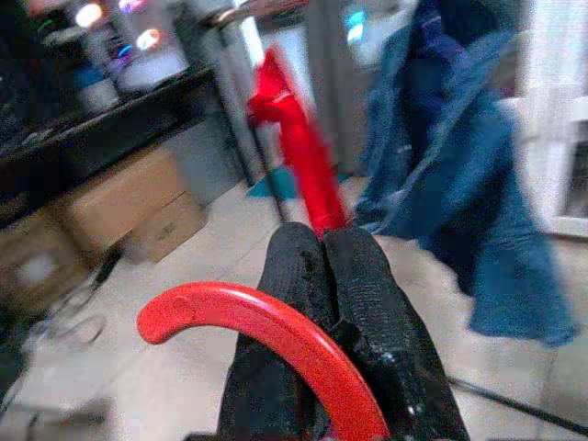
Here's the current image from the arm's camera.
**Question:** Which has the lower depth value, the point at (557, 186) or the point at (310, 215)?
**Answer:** The point at (310, 215)

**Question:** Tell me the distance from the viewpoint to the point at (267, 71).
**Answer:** Roughly 22.2 inches

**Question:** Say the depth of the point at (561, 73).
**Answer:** Roughly 34.6 inches

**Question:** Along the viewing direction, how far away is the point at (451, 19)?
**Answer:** Roughly 14.3 inches

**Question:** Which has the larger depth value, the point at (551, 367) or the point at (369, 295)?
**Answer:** The point at (551, 367)

